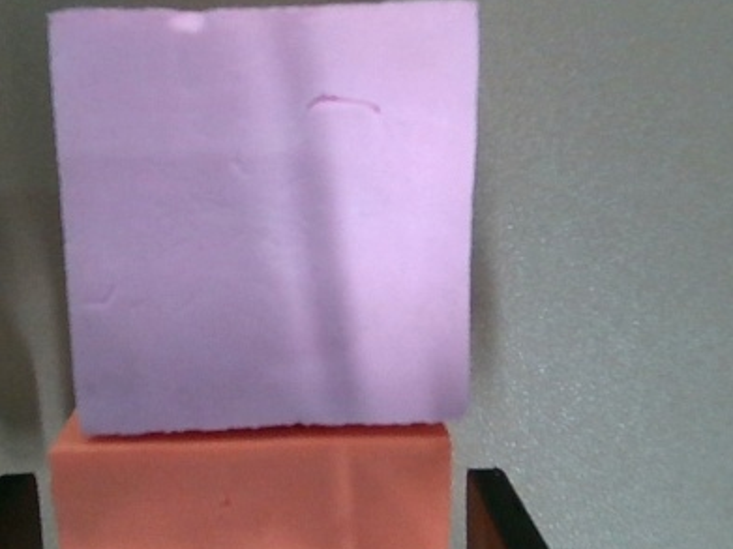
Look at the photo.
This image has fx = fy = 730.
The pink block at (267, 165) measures 6 cm across.
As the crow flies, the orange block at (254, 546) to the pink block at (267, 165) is 6 cm.
